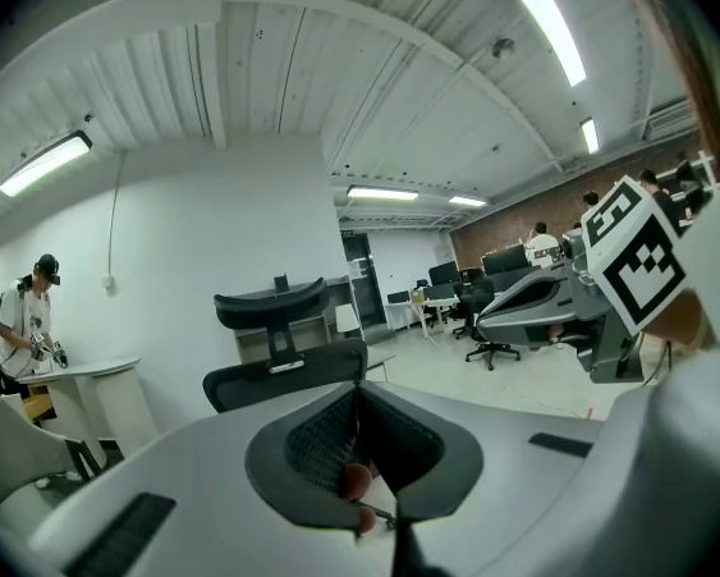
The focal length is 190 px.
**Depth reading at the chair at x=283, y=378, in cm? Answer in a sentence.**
The distance between the lens and the chair at x=283, y=378 is 49cm.

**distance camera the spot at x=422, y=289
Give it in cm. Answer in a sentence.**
Looking through the camera, the spot at x=422, y=289 is about 358cm away.

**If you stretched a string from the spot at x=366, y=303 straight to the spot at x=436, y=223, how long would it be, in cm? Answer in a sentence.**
A straight line from the spot at x=366, y=303 to the spot at x=436, y=223 would be 293cm long.

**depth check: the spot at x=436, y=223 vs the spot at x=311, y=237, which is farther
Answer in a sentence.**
Between the spot at x=311, y=237 and the spot at x=436, y=223, the one that lies farther from the camera is the spot at x=436, y=223.

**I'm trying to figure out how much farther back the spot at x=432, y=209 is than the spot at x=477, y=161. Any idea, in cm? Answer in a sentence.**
The offset in depth of the spot at x=432, y=209 relative to the spot at x=477, y=161 is 146cm.

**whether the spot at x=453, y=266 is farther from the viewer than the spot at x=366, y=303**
No

